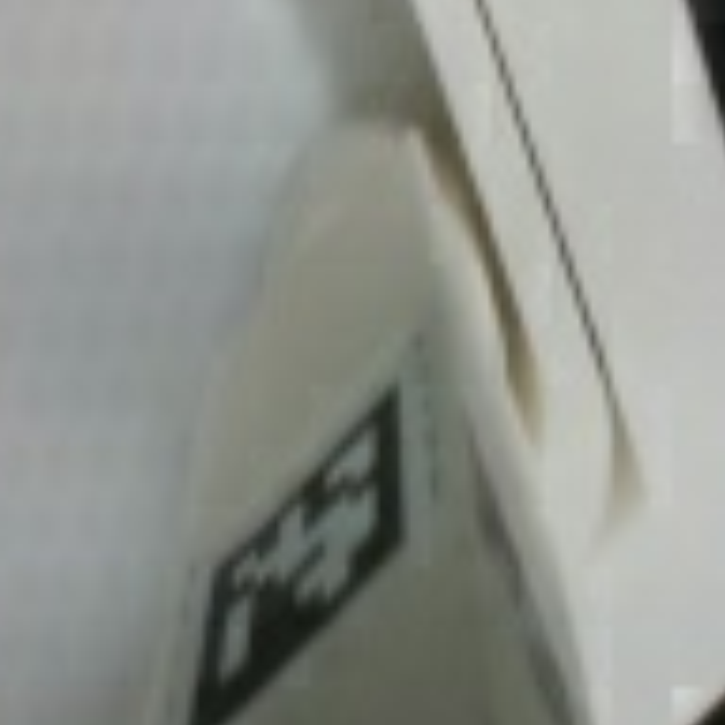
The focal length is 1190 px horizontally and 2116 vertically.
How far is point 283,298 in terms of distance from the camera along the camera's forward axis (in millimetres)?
147

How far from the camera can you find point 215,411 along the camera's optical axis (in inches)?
5.46

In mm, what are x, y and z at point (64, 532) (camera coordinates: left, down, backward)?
(46, 15, -186)

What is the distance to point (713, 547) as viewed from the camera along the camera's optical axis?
15.7 centimetres

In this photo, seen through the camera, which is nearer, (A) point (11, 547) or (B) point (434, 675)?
(B) point (434, 675)

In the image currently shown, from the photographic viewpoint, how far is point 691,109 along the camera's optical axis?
0.480 ft

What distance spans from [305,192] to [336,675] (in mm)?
90

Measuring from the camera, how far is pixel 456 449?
0.298 feet

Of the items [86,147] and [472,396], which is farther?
[86,147]

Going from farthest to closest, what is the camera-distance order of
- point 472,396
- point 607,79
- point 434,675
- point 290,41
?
1. point 290,41
2. point 607,79
3. point 472,396
4. point 434,675

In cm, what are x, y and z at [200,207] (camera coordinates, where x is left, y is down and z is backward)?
(2.4, -1.3, -17.7)

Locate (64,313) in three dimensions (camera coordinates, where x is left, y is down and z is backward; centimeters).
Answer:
(4.5, -0.4, -18.0)

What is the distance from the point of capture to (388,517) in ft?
0.30

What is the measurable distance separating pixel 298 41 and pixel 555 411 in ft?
0.16

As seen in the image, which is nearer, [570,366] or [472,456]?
[472,456]

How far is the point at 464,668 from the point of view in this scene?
7.2 cm

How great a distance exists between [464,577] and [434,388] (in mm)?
23

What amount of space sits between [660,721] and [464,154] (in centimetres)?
5.1

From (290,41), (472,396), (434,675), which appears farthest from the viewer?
(290,41)

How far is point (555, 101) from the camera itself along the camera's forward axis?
0.480ft

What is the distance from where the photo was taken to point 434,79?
0.17 metres
